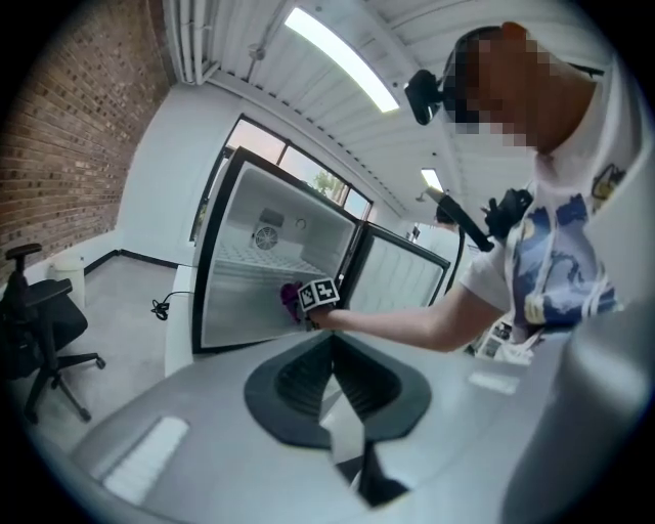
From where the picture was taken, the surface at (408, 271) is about 50.7 cm away.
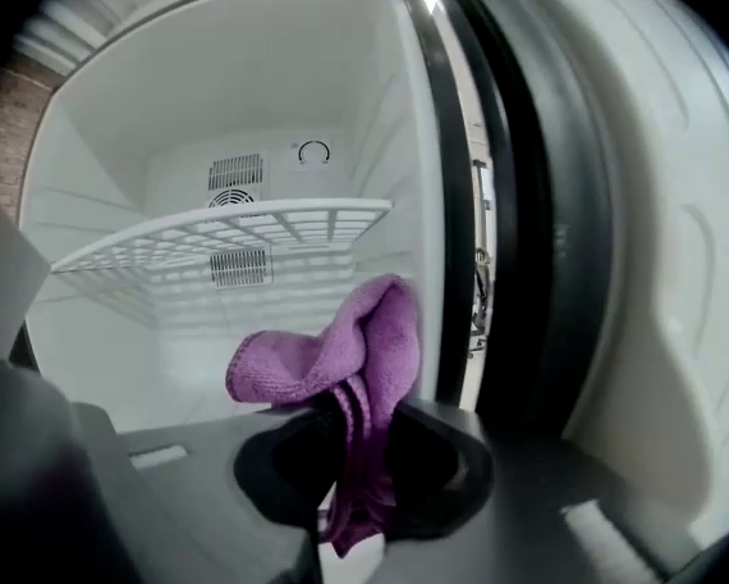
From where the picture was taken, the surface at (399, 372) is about 8.5 cm away.
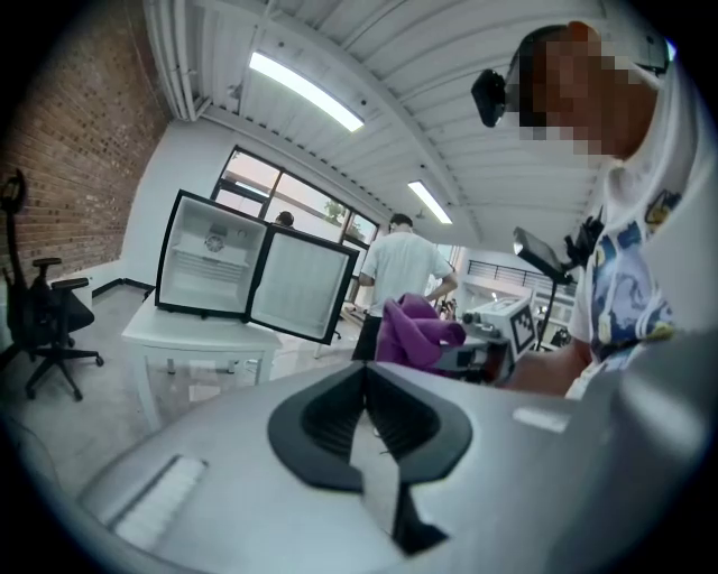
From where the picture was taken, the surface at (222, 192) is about 201.0 cm away.
